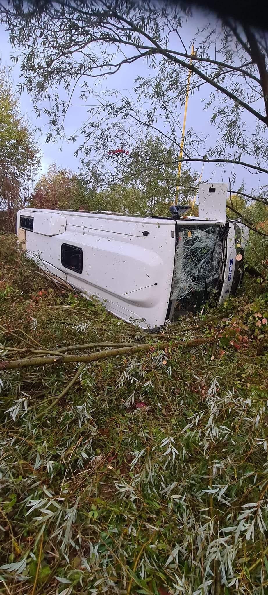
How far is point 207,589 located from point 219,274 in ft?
9.76

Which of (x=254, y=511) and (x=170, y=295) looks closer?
(x=254, y=511)

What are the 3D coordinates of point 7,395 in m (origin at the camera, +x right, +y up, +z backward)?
(-0.90, -0.70, -2.03)

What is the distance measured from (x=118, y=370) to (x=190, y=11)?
2430 millimetres

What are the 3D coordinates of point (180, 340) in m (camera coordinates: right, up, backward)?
(0.48, -0.44, -2.93)

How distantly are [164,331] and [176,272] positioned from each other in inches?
26.3

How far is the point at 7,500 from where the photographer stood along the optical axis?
4.58 ft

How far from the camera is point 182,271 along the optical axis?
324 cm

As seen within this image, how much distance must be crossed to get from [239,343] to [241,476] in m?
1.74

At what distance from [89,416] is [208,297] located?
2252 mm

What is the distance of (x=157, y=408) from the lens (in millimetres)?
2250

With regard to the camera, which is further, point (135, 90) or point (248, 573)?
point (135, 90)

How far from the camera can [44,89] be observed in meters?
3.07

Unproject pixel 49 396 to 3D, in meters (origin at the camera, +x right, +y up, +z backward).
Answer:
(-0.62, -0.73, -2.09)

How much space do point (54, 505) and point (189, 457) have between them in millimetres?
816

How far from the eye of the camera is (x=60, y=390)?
2.22 m

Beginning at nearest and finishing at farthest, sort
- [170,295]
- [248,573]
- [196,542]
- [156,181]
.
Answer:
1. [248,573]
2. [196,542]
3. [170,295]
4. [156,181]

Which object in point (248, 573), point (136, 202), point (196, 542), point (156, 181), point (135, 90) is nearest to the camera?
point (248, 573)

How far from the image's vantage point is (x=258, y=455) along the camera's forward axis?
156cm

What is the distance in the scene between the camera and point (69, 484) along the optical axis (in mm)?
1515

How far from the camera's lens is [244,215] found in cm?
438

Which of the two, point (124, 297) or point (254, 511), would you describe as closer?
point (254, 511)

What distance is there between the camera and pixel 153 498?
1.47m
